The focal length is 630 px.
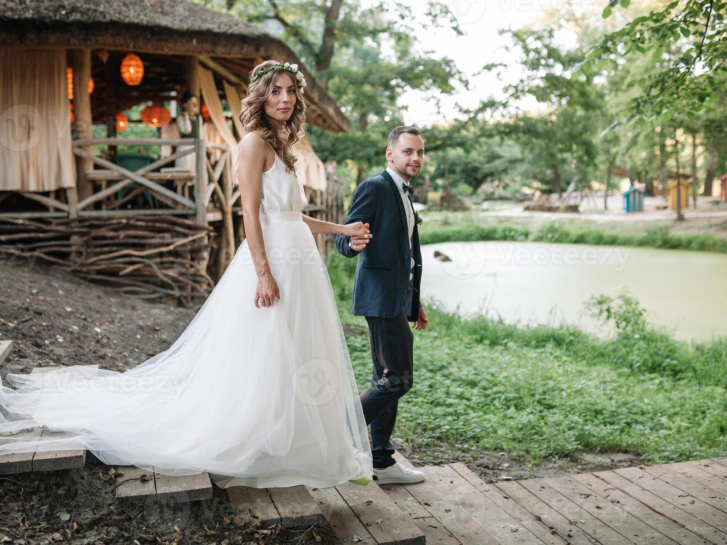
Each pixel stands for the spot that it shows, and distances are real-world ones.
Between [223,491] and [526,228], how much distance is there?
1952 cm

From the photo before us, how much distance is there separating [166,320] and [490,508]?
443cm

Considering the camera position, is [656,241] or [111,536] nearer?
[111,536]

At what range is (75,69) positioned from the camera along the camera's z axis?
7.66 m

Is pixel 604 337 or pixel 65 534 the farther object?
pixel 604 337

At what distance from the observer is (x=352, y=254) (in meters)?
2.97

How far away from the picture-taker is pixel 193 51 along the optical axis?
7.53m

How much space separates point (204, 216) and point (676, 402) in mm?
5555

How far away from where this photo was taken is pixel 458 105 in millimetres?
15478

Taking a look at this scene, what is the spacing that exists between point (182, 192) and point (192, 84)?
1500mm

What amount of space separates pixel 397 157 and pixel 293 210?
0.65 metres

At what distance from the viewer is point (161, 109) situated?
10.7m

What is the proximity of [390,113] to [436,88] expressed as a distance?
49.4 inches

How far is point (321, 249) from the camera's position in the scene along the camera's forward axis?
1341cm

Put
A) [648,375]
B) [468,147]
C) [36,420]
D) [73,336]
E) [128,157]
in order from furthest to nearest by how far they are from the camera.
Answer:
[468,147], [128,157], [648,375], [73,336], [36,420]

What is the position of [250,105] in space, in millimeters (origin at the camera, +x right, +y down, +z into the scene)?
(-488, -719, 2711)

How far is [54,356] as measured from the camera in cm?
426

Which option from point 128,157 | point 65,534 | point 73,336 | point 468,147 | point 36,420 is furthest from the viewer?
point 468,147

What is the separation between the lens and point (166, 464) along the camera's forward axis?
8.17 ft

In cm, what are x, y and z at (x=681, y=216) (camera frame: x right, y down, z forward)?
(952, -169, 1902)

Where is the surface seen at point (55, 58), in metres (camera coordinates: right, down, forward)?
(-3.72, -2.59, 7.55)

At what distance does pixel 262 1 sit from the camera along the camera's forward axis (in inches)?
633
